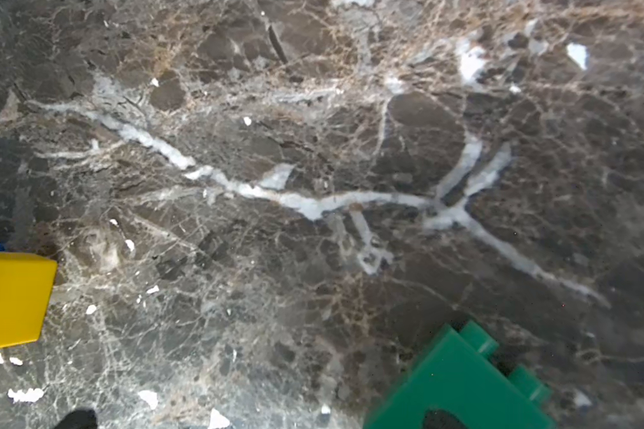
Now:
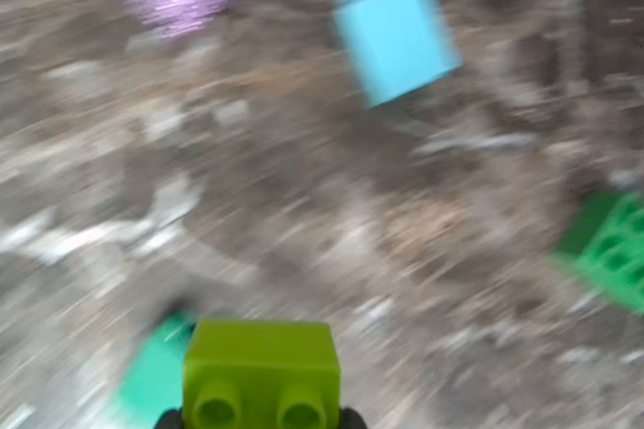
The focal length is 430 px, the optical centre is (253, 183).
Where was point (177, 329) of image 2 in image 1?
[488, 342]
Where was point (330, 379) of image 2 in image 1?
moved
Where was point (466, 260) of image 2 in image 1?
out of view
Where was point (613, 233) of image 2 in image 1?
out of view
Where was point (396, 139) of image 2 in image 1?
out of view
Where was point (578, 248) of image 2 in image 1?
out of view
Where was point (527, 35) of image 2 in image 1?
out of view
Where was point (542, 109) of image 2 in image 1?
out of view
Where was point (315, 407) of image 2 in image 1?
moved
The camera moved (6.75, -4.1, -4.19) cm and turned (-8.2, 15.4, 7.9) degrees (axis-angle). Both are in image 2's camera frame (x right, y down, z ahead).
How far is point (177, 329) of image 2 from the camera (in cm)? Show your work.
In image 1: (488, 342)
Lens distortion: small, but non-square pixels can throw off triangulation
Depth: about 18.2 cm
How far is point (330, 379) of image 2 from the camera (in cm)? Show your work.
In image 1: it moved, so can't triangulate
Depth: about 8.6 cm
